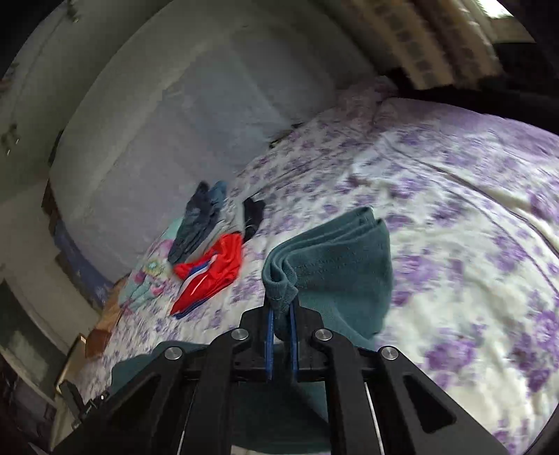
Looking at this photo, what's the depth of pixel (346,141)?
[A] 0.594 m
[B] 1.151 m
A
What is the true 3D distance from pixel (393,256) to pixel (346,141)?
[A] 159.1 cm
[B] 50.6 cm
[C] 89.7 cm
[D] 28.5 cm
B
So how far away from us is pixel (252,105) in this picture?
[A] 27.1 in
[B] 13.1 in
A
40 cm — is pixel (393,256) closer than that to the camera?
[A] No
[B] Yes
B
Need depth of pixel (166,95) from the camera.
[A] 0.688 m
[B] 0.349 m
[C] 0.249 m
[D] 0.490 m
A
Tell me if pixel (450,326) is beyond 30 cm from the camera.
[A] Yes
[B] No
B
